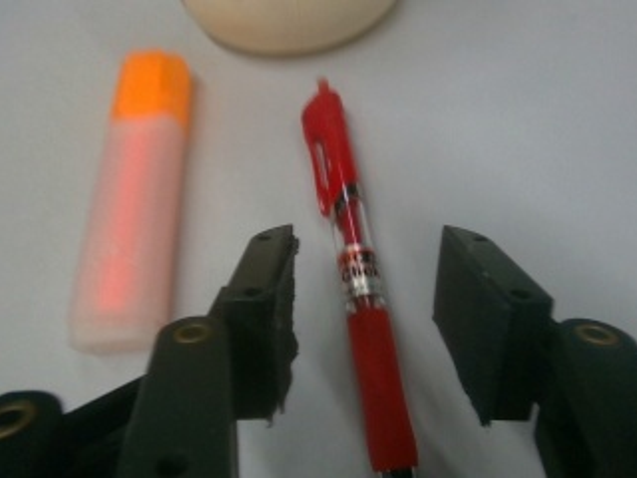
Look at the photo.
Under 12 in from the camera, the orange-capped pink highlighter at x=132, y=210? Yes.
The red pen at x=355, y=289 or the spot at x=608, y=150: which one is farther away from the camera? The spot at x=608, y=150.
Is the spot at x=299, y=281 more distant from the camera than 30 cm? No.
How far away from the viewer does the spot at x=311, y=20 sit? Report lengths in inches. 6.4 in.
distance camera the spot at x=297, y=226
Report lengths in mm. 143 mm.
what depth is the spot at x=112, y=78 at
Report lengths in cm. 18.6 cm.
